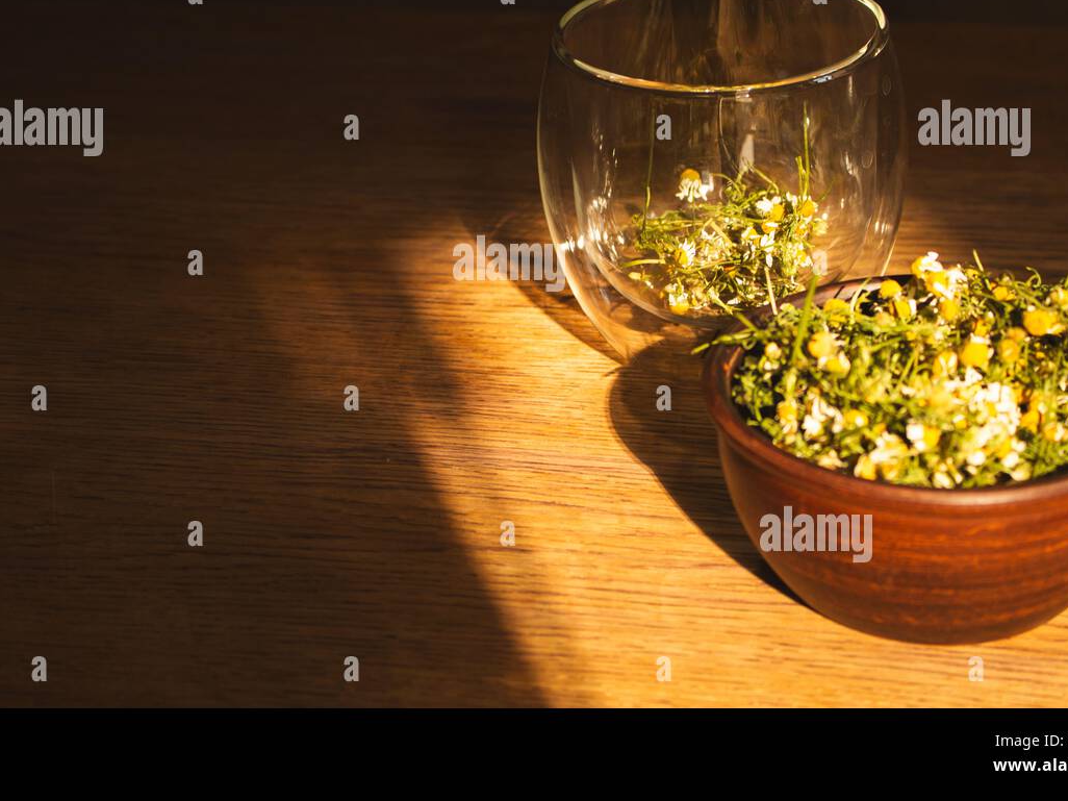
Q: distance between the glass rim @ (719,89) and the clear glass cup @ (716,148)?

Approx. 3.2cm

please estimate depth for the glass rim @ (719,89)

Approx. 48.9cm

